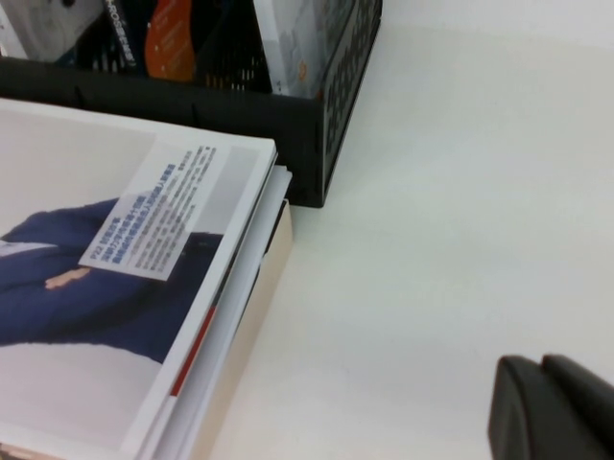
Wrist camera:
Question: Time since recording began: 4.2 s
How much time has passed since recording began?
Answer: 4.2 seconds

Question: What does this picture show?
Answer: A stack of books lies on a white surface in front of a black holder with more books in it, with part of a dark gripper at the lower right.

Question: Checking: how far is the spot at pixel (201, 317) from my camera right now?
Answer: 11.4 inches

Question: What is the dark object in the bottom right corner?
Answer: Part of the gripper

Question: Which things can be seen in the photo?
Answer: Stacked books, a black holder with upright books, a white tabletop and part of a dark gripper.

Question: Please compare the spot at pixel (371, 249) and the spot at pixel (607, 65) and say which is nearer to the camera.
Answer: the spot at pixel (371, 249)

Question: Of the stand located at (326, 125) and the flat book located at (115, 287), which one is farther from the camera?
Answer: the stand

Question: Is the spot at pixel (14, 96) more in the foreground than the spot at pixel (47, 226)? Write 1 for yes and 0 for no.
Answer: 0

